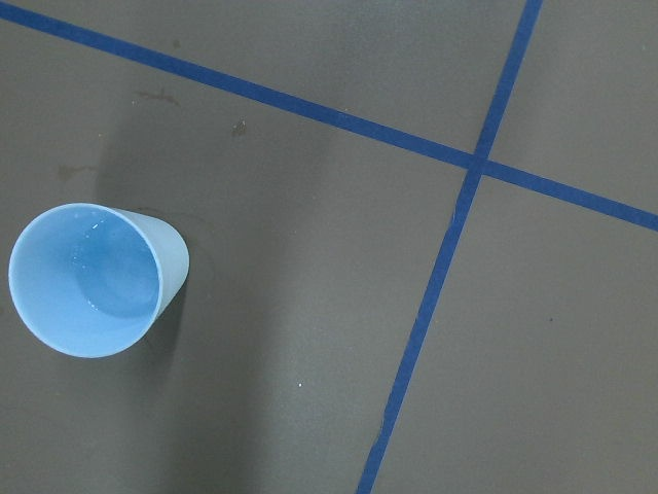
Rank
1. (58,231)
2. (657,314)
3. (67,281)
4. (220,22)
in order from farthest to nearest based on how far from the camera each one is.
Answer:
(657,314)
(220,22)
(67,281)
(58,231)

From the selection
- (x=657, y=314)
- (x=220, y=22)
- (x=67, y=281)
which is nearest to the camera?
(x=67, y=281)

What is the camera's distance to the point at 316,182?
310 millimetres

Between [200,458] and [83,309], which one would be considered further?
[200,458]

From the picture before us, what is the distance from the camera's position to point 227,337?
1.053 feet

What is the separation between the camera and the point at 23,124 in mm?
304

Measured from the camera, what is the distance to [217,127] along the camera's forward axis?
30.6cm

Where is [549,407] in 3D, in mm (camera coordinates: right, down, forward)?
(153, 112, 328)

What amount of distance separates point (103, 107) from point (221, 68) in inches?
3.15

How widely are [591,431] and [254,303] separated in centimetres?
25.1

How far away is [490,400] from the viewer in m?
0.328

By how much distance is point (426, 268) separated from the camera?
317mm

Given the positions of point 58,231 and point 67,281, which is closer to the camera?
point 58,231

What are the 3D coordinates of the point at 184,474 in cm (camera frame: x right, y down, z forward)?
(-10.1, 16.1, 33.1)

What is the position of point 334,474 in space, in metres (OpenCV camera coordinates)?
(0.004, 0.161, 0.333)

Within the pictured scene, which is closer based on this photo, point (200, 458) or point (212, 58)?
point (212, 58)

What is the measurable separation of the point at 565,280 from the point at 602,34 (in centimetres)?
16.0

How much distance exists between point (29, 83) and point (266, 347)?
22.8cm

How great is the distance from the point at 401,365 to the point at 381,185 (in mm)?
123

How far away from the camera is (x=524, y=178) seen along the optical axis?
0.311 m

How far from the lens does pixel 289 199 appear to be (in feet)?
1.021

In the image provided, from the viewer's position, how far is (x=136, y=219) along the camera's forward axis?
0.818 ft
